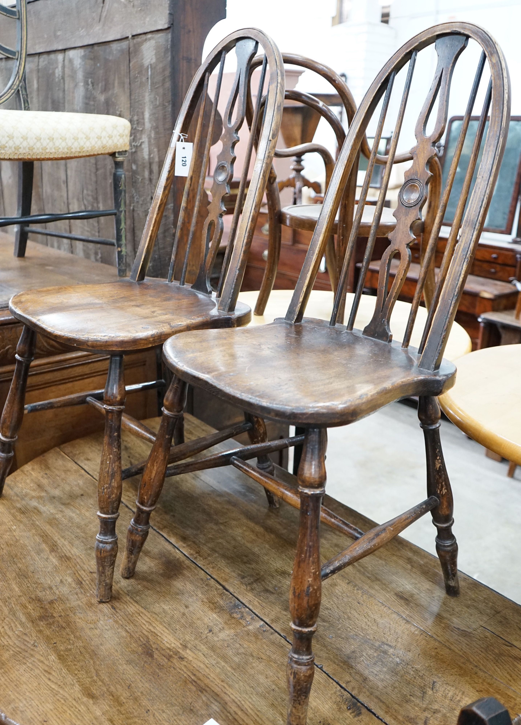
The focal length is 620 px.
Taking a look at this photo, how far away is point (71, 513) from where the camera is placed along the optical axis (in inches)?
55.6

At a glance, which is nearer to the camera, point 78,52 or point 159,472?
point 159,472

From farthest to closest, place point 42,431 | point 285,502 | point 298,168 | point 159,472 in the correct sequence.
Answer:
point 298,168, point 42,431, point 285,502, point 159,472

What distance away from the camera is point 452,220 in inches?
145

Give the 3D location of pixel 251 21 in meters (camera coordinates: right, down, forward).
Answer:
(-0.06, -2.49, 4.53)

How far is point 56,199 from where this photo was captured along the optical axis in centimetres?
254

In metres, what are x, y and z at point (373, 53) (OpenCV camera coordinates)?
(0.83, -2.27, 4.55)

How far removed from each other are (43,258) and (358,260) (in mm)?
1930

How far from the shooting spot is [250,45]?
1305mm

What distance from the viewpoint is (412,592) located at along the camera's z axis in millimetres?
1188

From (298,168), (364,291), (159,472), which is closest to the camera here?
(159,472)

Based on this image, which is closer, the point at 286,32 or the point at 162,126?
the point at 162,126

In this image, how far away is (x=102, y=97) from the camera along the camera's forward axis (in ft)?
7.02

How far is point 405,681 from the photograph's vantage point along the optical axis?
98cm

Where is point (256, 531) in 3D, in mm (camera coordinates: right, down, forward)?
(-9, 374, 1375)

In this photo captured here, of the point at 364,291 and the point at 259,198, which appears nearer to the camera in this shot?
the point at 259,198

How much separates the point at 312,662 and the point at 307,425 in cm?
33

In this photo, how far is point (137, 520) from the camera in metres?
1.13

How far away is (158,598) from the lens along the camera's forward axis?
3.77 ft

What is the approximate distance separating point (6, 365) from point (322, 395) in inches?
43.4

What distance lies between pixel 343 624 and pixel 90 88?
6.38 ft

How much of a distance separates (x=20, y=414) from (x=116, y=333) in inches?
16.6

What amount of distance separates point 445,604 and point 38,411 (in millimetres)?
955
